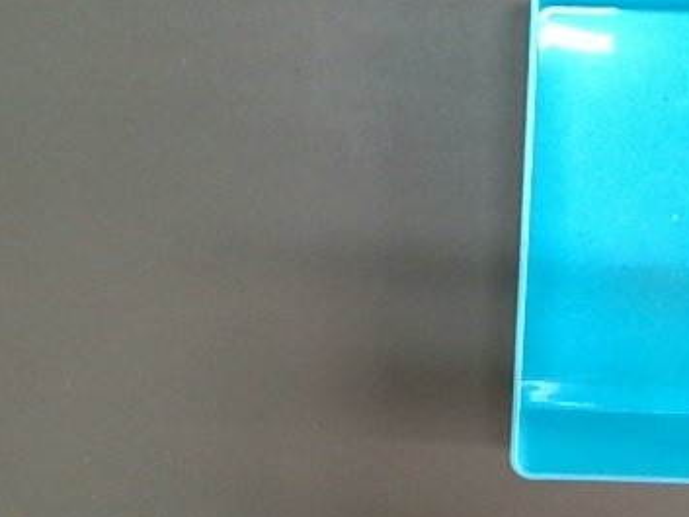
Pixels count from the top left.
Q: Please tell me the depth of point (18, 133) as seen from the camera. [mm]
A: Approximately 599 mm.
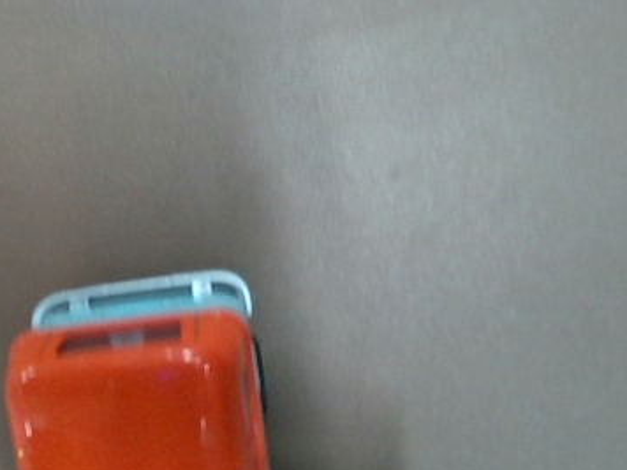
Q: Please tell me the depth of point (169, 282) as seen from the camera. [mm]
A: Approximately 160 mm.
